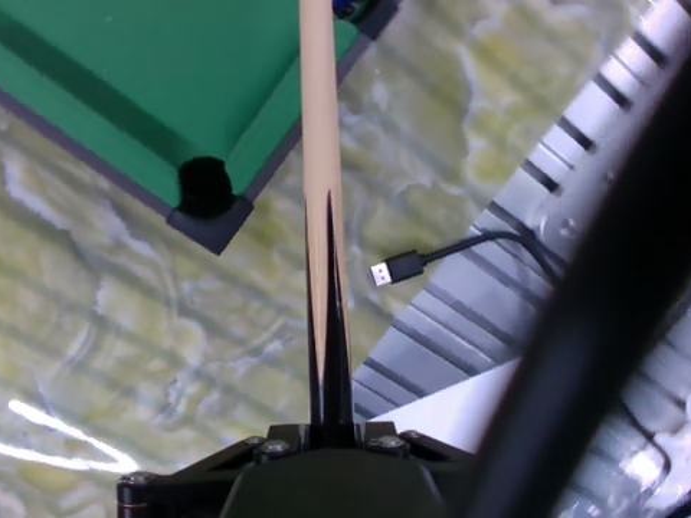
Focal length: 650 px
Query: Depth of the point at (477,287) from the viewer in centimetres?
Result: Approx. 52.4cm
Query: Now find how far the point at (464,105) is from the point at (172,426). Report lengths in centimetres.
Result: Approx. 33.5cm
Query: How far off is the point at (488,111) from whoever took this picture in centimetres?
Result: Approx. 47.7cm
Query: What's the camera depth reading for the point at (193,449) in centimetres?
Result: Approx. 52.7cm
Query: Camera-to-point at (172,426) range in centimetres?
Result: Approx. 51.7cm
